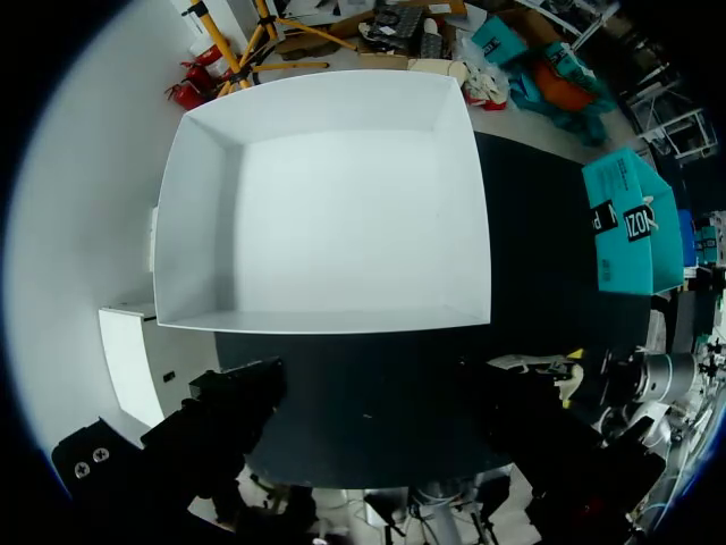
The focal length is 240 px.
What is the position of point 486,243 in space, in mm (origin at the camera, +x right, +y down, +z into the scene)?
(109, -33, 204)

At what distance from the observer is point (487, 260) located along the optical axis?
0.673 ft

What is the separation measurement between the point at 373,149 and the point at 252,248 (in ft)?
0.811

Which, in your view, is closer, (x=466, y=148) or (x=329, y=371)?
(x=466, y=148)

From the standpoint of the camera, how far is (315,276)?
345 mm

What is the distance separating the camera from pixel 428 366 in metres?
0.347

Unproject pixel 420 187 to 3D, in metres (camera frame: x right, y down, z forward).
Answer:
(0.078, -0.139, 0.344)

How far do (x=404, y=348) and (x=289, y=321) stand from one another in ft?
0.579

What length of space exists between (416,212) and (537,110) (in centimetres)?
160.0

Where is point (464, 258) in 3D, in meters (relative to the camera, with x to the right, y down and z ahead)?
(0.109, -0.024, 0.261)

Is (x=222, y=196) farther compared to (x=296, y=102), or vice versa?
(x=222, y=196)

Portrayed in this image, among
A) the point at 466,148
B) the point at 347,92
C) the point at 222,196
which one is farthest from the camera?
the point at 222,196

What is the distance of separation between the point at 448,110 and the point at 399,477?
24.44 inches

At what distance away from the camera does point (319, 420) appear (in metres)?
0.347

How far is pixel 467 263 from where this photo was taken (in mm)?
252

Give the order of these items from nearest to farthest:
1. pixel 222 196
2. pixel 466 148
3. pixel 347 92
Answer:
pixel 466 148 → pixel 347 92 → pixel 222 196

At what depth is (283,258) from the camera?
1.129ft

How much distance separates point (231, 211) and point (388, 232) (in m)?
0.261

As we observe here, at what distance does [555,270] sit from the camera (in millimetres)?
348

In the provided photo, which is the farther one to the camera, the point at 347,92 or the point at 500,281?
the point at 500,281

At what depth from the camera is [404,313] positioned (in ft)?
0.998

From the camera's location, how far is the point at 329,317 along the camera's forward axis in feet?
0.964

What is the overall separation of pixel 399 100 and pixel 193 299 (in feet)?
1.345
